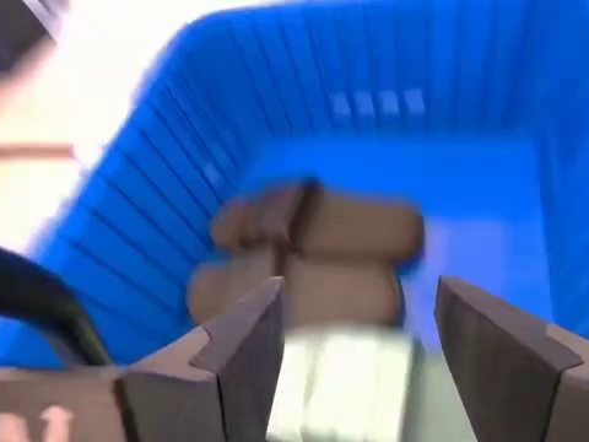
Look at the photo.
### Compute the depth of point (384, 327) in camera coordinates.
~37.6 centimeters.

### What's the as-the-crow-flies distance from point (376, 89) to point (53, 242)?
~37.6 centimeters.

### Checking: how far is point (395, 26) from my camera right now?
~41.4 centimeters.

